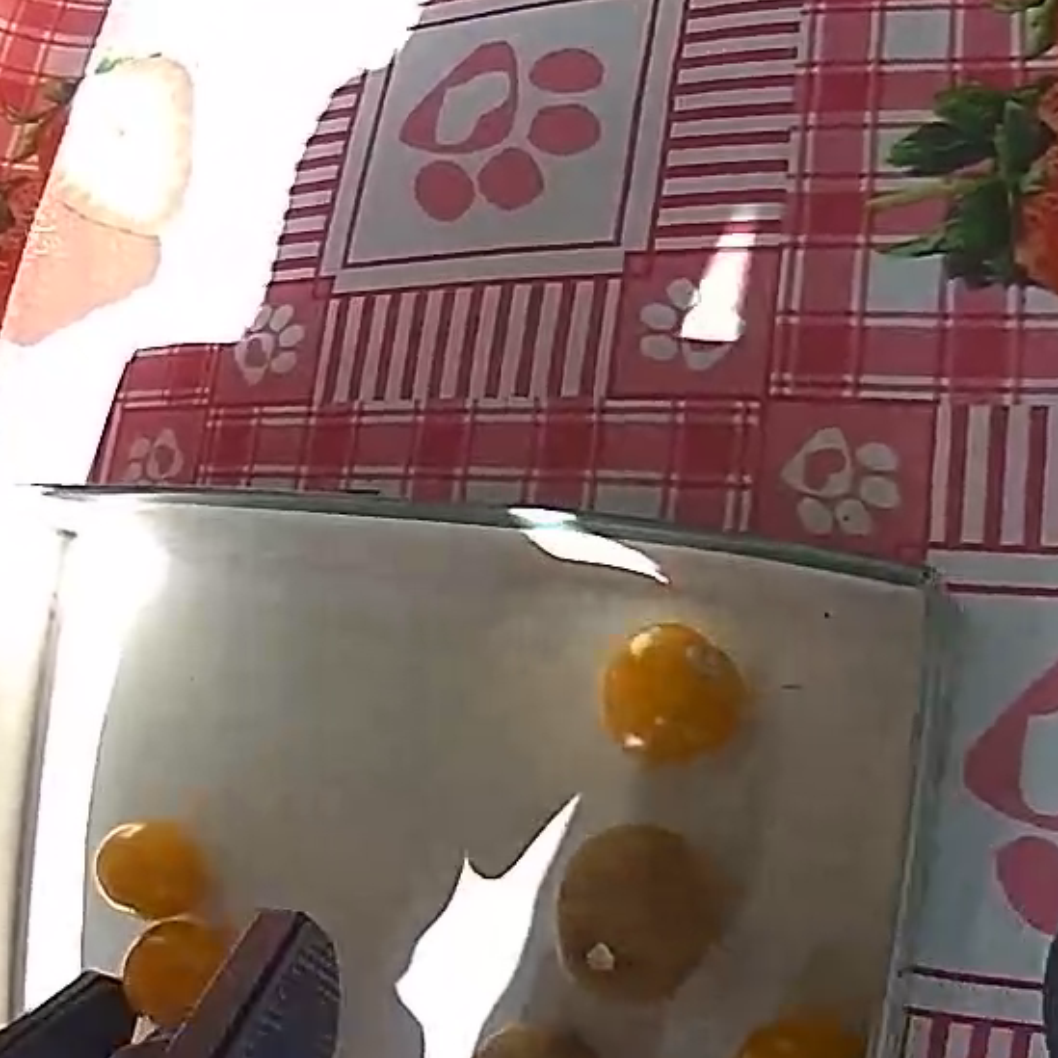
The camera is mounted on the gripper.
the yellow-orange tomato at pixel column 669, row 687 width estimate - 22 mm
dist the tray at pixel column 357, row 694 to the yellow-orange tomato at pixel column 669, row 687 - 71 mm
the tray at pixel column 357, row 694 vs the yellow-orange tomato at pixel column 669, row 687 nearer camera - The yellow-orange tomato
